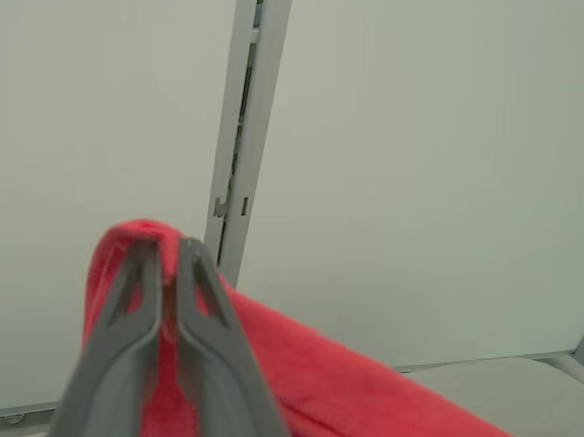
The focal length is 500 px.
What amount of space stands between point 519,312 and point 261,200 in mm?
762

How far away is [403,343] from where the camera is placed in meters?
1.197

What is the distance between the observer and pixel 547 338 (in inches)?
55.54

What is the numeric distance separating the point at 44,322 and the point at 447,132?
0.767 m

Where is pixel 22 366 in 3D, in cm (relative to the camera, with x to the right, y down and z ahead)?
(-46.4, 26.4, 78.0)

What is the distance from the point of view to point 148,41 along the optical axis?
25.35 inches

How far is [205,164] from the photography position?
0.773 metres

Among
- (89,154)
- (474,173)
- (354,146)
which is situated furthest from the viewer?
(474,173)

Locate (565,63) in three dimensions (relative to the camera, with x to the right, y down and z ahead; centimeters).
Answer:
(45.3, -26.6, 99.1)

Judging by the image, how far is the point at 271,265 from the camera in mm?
933

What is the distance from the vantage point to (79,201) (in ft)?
2.284

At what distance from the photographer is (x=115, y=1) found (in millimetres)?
601

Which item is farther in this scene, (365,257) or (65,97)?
(365,257)

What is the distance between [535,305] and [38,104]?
1.189m

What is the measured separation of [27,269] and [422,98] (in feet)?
2.286

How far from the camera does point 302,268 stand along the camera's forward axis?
3.168 feet

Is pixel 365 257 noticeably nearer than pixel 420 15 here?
No

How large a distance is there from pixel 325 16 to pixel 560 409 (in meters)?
0.632

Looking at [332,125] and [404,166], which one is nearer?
[332,125]

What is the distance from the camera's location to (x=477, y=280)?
1188 mm

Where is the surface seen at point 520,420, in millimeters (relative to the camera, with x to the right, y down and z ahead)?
(286, 261, 724)

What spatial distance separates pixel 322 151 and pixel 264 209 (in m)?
0.133

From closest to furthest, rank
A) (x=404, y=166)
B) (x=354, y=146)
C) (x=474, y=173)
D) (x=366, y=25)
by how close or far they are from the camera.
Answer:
1. (x=366, y=25)
2. (x=354, y=146)
3. (x=404, y=166)
4. (x=474, y=173)
